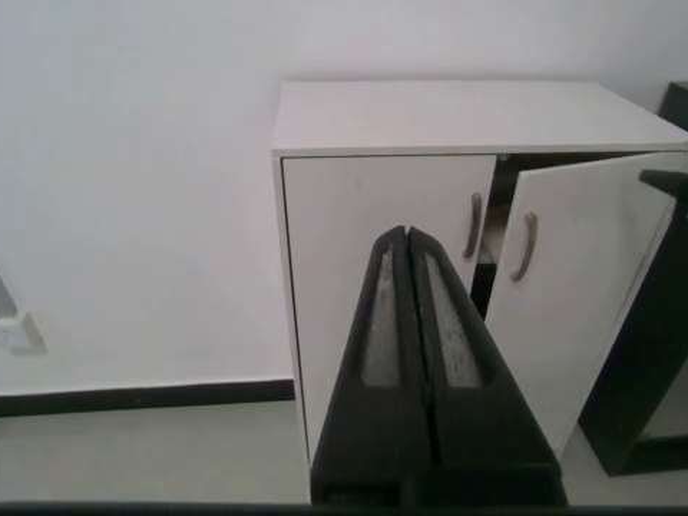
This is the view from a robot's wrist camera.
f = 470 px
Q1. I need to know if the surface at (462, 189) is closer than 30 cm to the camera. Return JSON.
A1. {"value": false}

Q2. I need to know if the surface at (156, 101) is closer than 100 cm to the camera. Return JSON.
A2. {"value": true}

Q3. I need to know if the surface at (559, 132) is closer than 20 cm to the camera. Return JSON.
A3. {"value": false}

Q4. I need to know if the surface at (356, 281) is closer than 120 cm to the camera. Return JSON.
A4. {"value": true}

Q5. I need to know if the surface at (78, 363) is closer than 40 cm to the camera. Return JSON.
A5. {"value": false}

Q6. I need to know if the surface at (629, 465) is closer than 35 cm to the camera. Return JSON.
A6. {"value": false}

